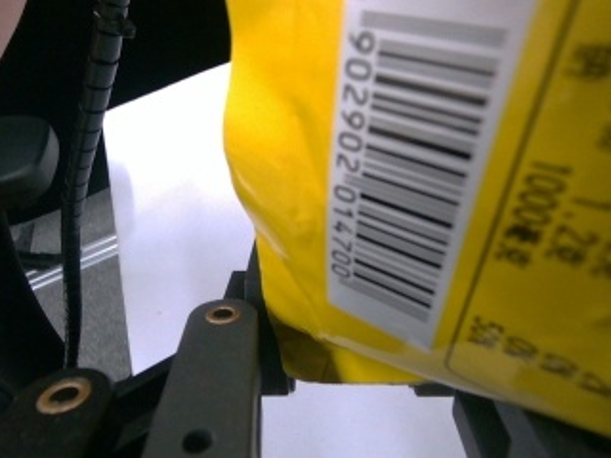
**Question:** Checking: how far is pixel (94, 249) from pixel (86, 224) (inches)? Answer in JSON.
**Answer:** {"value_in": 4.4}

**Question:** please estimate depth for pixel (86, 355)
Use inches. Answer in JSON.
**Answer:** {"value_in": 40.2}

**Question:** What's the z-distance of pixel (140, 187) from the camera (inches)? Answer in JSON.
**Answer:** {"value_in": 11.8}

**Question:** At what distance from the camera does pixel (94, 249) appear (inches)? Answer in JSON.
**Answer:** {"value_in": 48.8}

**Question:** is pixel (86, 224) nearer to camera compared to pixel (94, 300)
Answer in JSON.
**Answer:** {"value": false}

